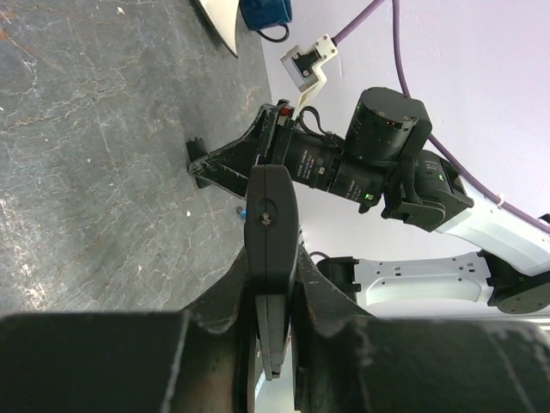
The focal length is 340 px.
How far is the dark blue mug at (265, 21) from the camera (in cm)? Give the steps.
True span ~ 9.0 cm
Edge pixels: (245, 21), (290, 21)
Span in pixels = 290 - 245 = 45 px
Depth = focal length * true span / span in pixels = 340 * 9.0 / 45 = 68.0 cm
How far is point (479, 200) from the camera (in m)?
0.371
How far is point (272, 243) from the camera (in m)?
0.082
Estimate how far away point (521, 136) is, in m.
0.721
